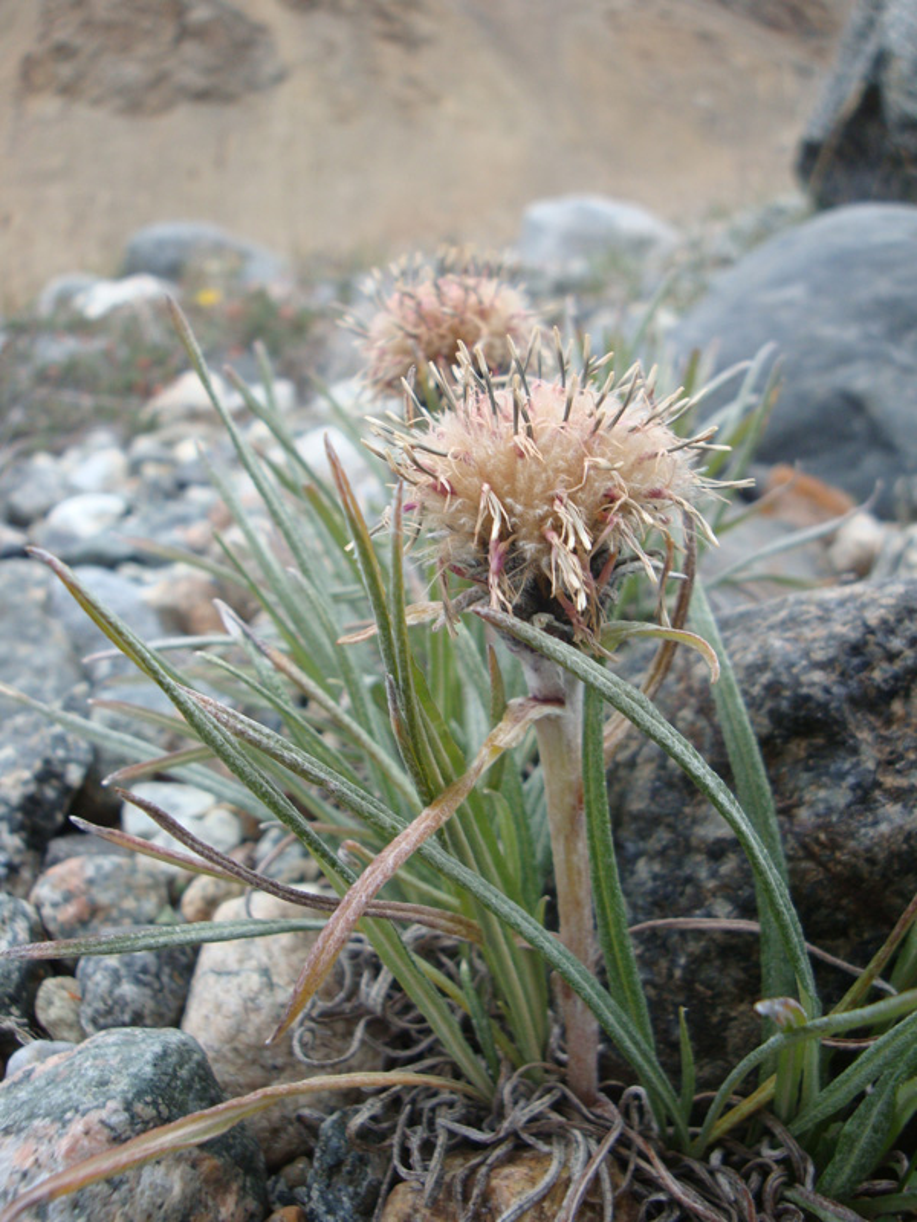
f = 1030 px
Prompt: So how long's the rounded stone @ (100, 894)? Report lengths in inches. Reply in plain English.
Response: Somewhere around 0.7 inches.

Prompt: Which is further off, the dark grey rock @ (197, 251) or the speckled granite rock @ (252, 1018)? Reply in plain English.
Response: The dark grey rock is further.

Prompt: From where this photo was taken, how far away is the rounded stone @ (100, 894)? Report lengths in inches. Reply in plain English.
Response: Looks like 5.6 inches.

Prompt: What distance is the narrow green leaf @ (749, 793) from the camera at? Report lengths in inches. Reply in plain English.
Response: About 4.3 inches from the camera.

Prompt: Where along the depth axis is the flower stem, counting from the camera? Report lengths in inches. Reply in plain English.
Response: About 3.9 inches.

